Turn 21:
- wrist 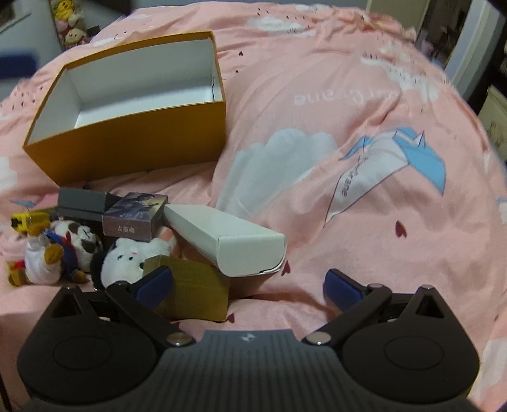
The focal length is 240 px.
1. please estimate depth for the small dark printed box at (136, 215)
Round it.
~22 cm.
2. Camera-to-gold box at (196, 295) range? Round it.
~16 cm.
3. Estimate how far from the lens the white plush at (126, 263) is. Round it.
~19 cm.
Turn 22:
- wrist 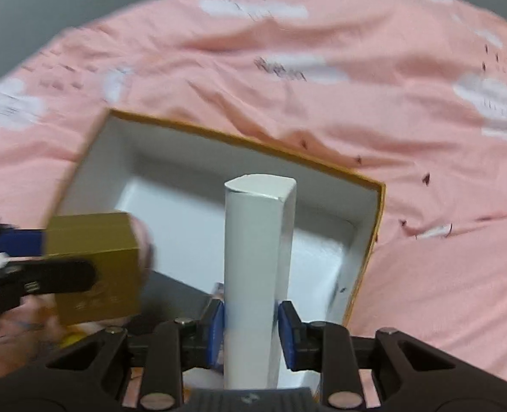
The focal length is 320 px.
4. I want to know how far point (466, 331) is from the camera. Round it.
~22 cm.
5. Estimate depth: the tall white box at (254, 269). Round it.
~13 cm.
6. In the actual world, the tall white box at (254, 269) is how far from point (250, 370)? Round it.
~5 cm.
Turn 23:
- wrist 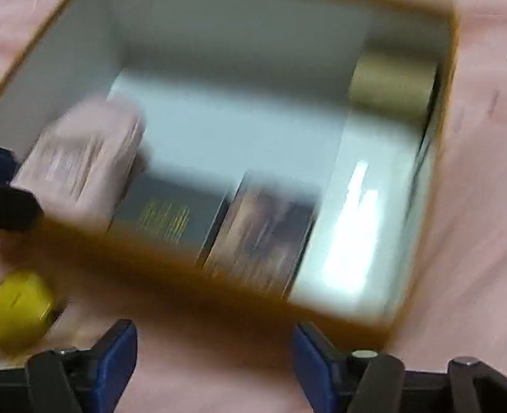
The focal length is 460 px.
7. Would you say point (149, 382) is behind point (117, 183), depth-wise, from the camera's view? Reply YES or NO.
NO.
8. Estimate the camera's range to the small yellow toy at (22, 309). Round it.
~29 cm.
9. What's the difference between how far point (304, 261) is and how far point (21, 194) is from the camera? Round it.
~13 cm.
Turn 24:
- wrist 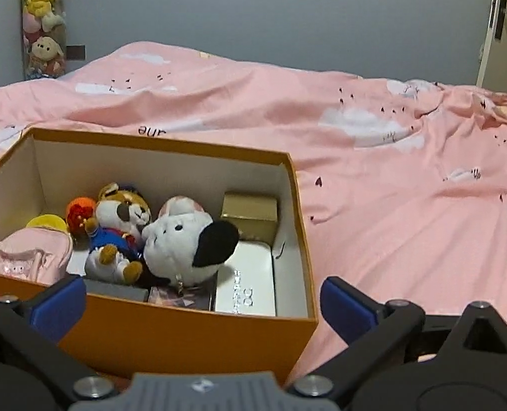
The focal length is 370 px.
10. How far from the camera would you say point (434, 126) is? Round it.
~79 cm.
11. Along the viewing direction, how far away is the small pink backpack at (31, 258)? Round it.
~28 cm.
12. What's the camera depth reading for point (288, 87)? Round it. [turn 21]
~26 cm.
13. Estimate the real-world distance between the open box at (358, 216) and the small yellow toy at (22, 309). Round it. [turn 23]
~24 cm.
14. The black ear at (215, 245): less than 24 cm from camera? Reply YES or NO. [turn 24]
NO.
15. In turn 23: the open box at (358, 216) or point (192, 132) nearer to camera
The open box at (358, 216).
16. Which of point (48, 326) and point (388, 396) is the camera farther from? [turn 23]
Point (48, 326).
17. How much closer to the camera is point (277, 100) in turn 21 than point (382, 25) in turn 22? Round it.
18 cm.
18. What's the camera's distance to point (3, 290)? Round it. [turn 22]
~11 cm.
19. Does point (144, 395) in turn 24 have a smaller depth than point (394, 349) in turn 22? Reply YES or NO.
YES.
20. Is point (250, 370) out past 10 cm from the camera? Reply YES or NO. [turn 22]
YES.
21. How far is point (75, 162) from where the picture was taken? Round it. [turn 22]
~29 cm.
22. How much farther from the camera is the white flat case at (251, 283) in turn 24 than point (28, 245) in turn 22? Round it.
19 cm.
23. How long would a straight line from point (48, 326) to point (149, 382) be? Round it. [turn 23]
~9 cm.
